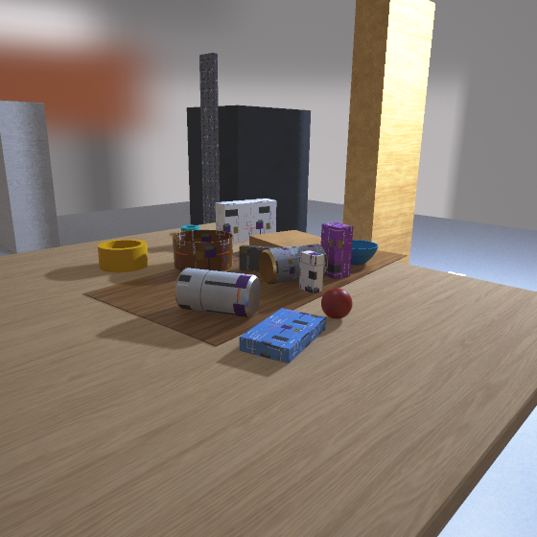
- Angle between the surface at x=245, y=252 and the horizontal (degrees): 90
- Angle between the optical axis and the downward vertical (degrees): 74
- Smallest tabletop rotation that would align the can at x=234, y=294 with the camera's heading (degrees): 73
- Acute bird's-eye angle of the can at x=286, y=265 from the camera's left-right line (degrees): 28
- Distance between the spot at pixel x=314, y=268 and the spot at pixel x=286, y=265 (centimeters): 6.2
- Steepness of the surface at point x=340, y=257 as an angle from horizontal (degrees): 90
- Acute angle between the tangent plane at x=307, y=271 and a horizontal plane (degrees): 90
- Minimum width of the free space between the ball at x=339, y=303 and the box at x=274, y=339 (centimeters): 2.8
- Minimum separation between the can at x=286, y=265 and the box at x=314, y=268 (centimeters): 1.5
